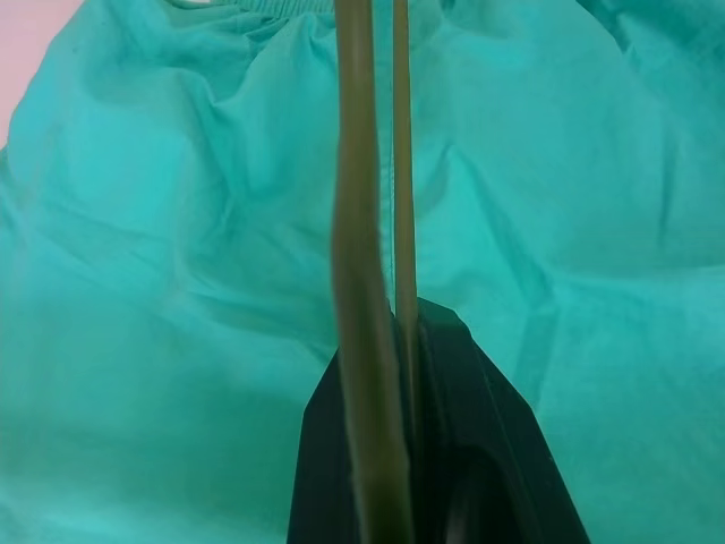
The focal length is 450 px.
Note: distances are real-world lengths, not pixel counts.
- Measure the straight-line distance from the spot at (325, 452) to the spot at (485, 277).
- 9.3 centimeters
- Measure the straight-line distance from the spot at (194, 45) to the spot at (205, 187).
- 7.8 centimeters
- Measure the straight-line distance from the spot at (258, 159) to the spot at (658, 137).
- 14.5 centimeters
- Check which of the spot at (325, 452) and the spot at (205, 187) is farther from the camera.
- The spot at (205, 187)
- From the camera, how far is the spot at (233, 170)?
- 17.4 centimeters
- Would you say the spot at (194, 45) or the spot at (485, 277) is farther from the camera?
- The spot at (194, 45)
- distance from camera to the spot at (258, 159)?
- 17.3 centimeters
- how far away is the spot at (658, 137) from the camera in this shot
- 15.2 centimeters
